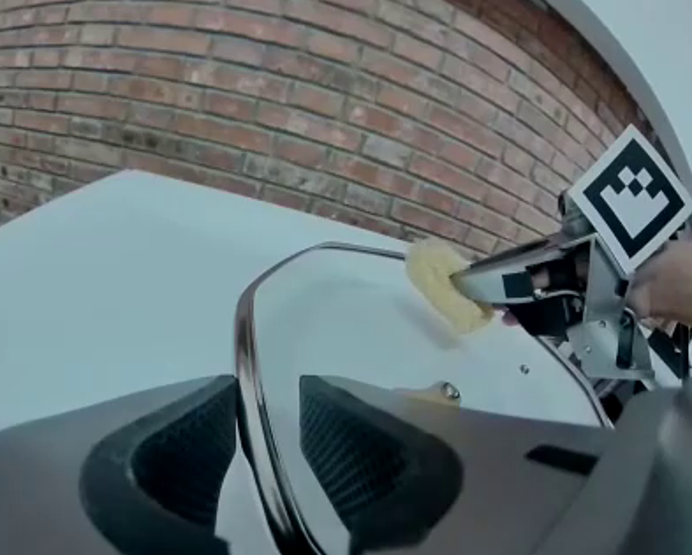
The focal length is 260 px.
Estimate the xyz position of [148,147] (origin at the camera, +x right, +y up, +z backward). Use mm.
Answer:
(-434, 299, -446)

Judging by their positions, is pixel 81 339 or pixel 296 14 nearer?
pixel 81 339

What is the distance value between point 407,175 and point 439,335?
0.423m

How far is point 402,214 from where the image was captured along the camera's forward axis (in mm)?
663

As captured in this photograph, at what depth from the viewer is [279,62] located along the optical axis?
1.403 feet

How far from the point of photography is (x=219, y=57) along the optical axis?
391mm

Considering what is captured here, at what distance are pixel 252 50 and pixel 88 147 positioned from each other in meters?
0.469

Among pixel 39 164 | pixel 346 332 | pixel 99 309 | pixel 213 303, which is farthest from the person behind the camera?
pixel 39 164

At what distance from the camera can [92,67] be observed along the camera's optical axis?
0.308m

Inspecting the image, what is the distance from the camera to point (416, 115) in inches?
21.42

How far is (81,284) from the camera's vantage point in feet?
0.484

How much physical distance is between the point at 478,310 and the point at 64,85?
0.908 meters

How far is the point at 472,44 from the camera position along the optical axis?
0.480 metres

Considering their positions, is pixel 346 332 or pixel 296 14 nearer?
pixel 346 332

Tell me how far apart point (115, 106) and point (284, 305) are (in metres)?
0.620

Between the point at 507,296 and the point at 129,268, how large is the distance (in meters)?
0.334

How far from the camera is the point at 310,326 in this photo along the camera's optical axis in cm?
24.4

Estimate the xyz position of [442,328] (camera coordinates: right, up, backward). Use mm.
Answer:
(120, -63, -338)

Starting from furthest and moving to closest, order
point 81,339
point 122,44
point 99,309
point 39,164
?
point 39,164
point 122,44
point 99,309
point 81,339

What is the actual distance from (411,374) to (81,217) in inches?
15.52

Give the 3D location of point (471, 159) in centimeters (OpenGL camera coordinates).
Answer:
(31.8, 27.7, -62.2)

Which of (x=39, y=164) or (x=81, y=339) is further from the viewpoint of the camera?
(x=39, y=164)

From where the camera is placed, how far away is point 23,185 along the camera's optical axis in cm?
37.7
